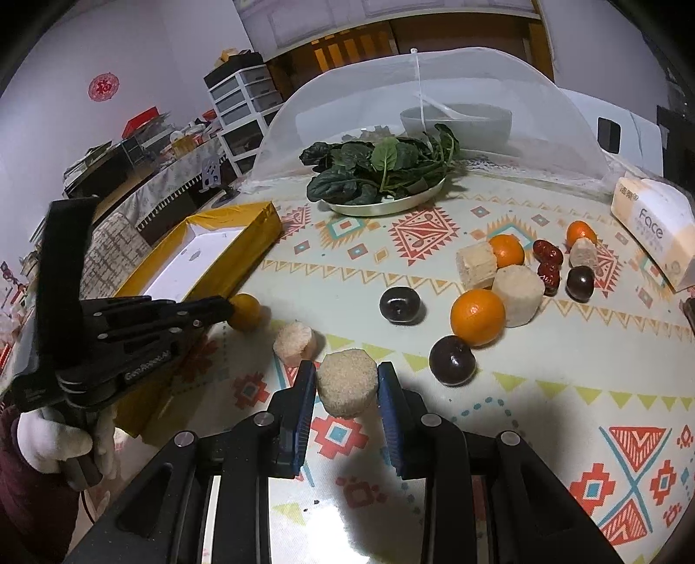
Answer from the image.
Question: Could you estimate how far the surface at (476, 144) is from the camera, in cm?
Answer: 28.1 cm.

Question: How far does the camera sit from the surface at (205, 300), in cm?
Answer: 18.5 cm.

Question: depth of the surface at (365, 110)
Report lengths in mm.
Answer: 431 mm.

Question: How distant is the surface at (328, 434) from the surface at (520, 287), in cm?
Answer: 15.0 cm.

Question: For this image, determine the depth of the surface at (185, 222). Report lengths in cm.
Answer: 40.5 cm.

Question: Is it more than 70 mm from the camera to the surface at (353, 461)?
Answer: Yes.

